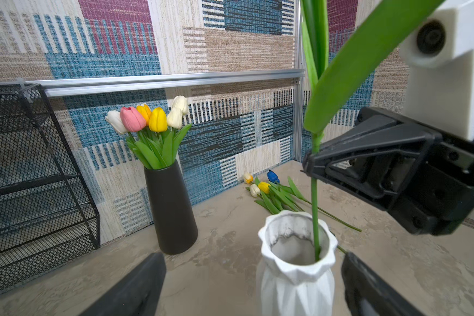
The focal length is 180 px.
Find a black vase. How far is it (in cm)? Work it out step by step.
Position in the image: (171, 209)
Opposite edges: (162, 169), (181, 252)
Size in the image = √((181 - 162)² + (252 - 169)²) = 85 px
Real size ≈ 20.5 cm
Distance = focal length · real size / size in the image = 180 · 20.5 / 85 = 43.4 cm
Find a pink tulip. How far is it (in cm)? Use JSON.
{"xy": [133, 120], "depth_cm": 33.4}
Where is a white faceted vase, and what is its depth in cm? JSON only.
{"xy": [295, 282], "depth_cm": 15.1}
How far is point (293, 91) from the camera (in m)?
0.842
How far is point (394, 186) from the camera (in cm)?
14.3
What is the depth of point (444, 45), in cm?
10.8
